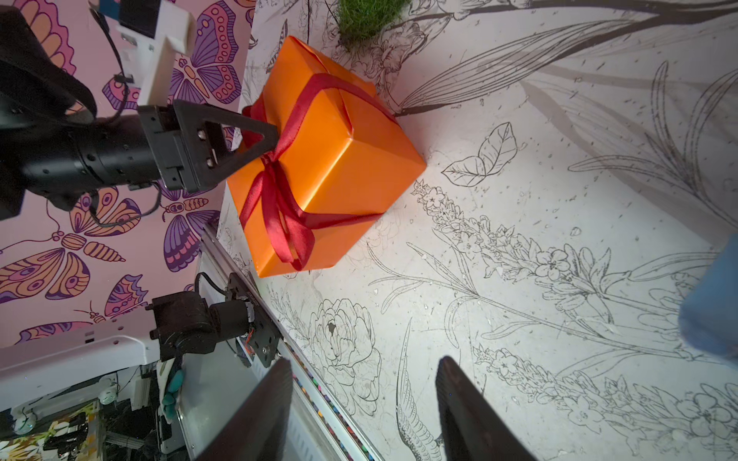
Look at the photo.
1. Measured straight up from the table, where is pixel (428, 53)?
0.0 cm.
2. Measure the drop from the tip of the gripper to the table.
16.7 cm.
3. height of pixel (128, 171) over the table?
20.7 cm.
